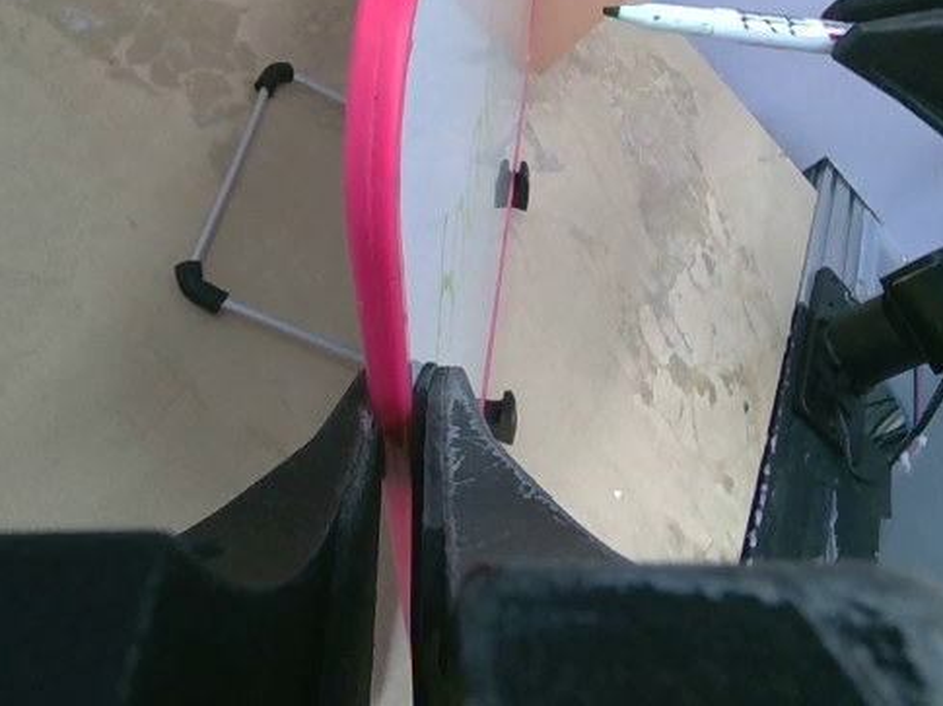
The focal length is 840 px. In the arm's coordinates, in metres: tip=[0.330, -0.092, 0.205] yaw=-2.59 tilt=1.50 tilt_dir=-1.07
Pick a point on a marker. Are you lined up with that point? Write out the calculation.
Marker: pixel (761, 30)
Where the gripper would land, going straight down: (95, 616)
Gap right in the image ≈ 0.101 m
Gap up in the image ≈ 0.140 m
Image right, in the arm's axes = (cos(yaw), sin(yaw)) = (cos(-2.59), sin(-2.59)) = (-0.852, -0.524)
Image up, in the arm's axes = (-sin(yaw), cos(yaw)) = (0.524, -0.852)
Move = gap right × image right + gap up × image up = 0.101 × (-0.852, -0.524) + 0.140 × (0.524, -0.852) = (-0.013, -0.172) m
Target = tip + move = (0.330, -0.092) + (-0.013, -0.172) = (0.317, -0.264) m
Length of the move = √((-0.013)² + (-0.172)²) = 0.172 m
Lined up (within 0.02 m)? 0.172 ≥ 0.02, so no
